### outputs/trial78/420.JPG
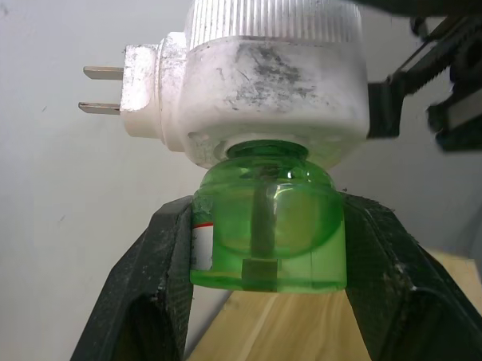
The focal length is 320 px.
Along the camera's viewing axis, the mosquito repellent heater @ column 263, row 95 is 2.6 inches out.
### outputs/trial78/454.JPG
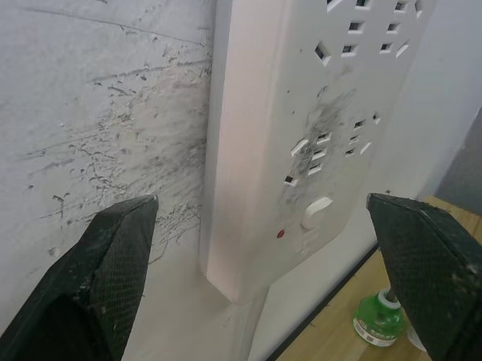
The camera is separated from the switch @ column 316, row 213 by 5.3 inches.
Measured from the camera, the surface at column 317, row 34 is 3.4 inches away.
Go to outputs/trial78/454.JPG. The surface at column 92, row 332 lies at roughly 2.5 inches from the camera.
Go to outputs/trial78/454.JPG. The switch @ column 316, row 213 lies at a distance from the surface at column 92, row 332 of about 3.9 inches.
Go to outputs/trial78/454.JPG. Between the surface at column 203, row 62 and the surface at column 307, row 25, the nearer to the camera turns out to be the surface at column 307, row 25.
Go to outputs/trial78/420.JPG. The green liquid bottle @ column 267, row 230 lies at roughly 2.8 inches from the camera.
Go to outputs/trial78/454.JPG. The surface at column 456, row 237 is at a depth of 2.7 inches.
